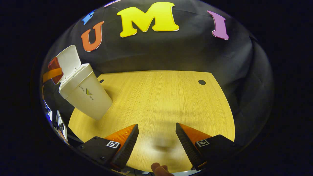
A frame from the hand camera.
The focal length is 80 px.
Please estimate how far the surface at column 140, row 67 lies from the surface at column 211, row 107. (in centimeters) 57.5
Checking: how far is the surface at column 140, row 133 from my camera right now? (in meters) 0.282
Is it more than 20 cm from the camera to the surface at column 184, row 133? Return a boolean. False
